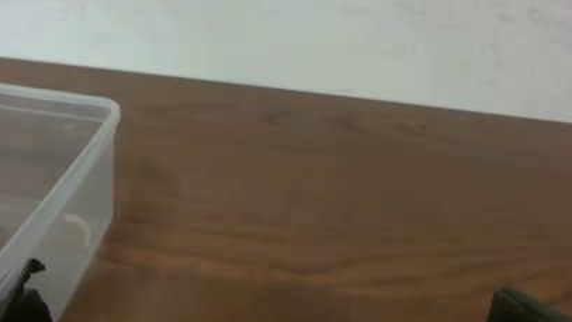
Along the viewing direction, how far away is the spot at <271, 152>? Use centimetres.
48.2
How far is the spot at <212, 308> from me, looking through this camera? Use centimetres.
30.4
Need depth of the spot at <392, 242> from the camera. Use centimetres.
38.7
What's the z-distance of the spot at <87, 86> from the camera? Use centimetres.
54.9
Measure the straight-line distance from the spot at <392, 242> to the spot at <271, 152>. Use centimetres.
16.1
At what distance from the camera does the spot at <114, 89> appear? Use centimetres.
55.8
